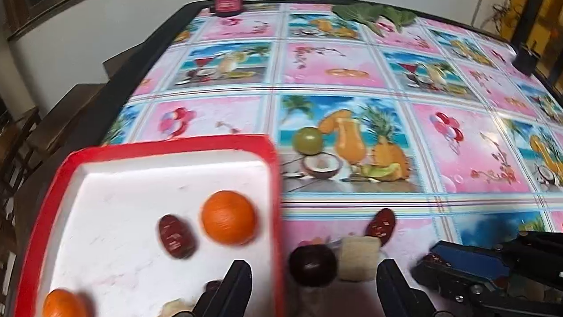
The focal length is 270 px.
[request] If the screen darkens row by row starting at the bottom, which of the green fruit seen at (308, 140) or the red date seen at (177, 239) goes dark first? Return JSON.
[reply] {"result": "the red date"}
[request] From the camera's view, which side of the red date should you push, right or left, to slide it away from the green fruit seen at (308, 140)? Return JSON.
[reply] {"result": "right"}
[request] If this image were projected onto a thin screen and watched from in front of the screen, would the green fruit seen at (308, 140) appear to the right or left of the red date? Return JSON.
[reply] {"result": "right"}
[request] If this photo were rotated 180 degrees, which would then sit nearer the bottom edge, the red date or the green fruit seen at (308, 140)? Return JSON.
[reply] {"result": "the green fruit"}
